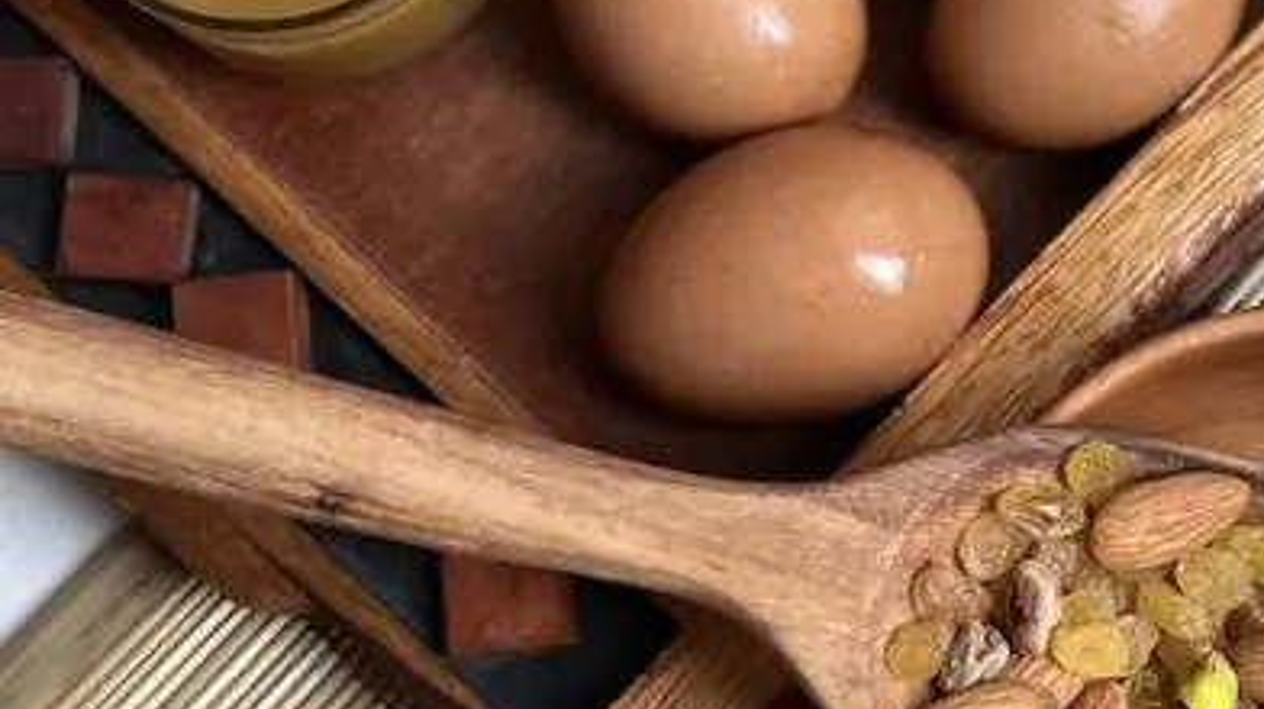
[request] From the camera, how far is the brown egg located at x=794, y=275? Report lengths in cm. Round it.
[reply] 63
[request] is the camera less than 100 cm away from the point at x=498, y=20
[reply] Yep.
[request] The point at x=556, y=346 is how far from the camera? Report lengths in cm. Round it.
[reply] 66
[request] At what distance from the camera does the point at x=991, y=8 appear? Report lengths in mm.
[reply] 650
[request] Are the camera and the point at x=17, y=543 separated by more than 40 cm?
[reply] Yep.
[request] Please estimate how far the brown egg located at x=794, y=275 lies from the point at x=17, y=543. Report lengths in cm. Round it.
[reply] 14
